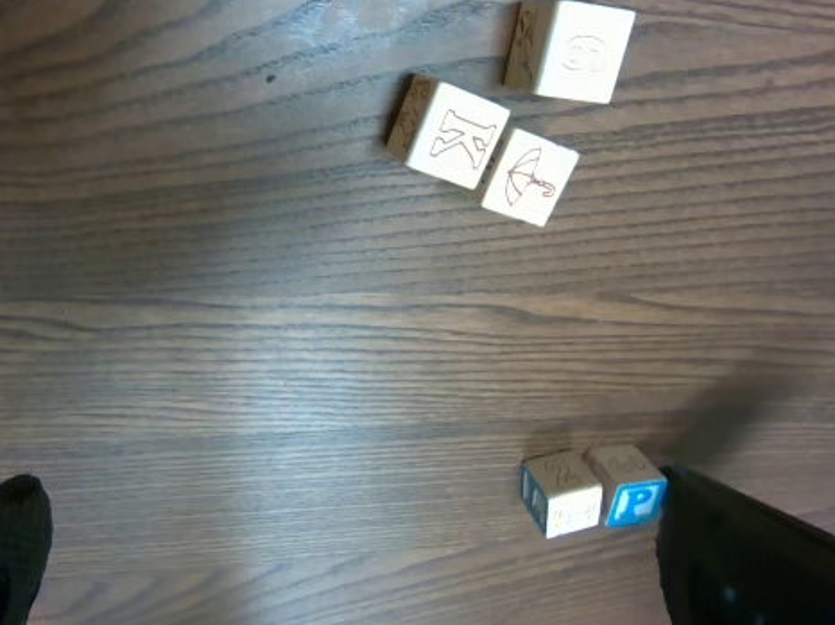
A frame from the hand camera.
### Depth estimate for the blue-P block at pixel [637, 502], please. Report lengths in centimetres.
approximately 31.0 centimetres

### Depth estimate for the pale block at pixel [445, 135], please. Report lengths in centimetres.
approximately 20.0 centimetres

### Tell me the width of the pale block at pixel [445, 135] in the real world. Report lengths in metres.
approximately 0.036 metres

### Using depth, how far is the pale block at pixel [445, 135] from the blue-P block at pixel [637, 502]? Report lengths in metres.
approximately 0.232 metres

